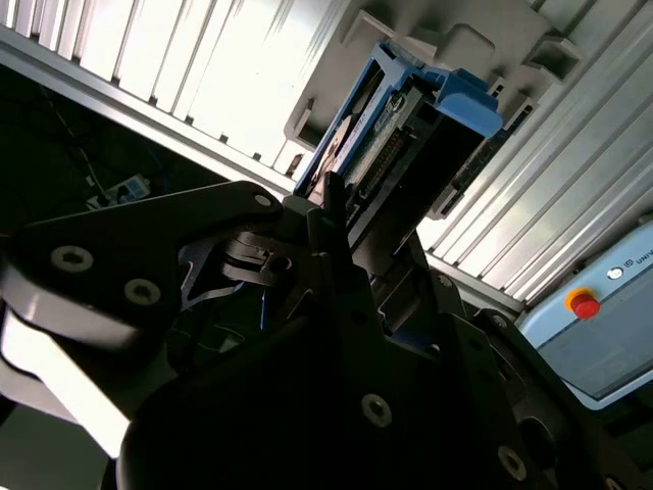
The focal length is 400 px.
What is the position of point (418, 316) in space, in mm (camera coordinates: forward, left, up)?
(116, -27, -21)

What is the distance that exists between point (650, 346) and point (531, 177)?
30.4 centimetres

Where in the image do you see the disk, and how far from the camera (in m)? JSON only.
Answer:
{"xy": [454, 92], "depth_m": 0.112}

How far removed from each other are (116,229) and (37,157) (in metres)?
1.51

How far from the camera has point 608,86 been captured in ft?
1.31

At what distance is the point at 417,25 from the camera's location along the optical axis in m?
0.37

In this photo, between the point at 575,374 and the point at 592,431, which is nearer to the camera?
the point at 592,431

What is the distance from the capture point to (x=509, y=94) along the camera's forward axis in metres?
0.40

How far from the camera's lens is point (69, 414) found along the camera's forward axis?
7.8cm

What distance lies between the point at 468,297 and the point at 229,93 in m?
0.39

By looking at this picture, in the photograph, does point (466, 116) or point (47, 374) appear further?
point (466, 116)

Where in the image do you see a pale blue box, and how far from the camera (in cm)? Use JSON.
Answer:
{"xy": [602, 338], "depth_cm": 52.4}

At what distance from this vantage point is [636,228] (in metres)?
0.46

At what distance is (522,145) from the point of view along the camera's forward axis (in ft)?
1.42

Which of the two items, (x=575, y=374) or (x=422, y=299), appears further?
(x=575, y=374)

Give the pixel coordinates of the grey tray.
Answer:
[481,28]

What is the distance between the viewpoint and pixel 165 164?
1299 mm

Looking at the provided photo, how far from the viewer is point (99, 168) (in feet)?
4.27

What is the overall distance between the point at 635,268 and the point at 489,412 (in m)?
0.51

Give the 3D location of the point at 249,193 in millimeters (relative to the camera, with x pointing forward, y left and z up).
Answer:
(112, 21, 14)
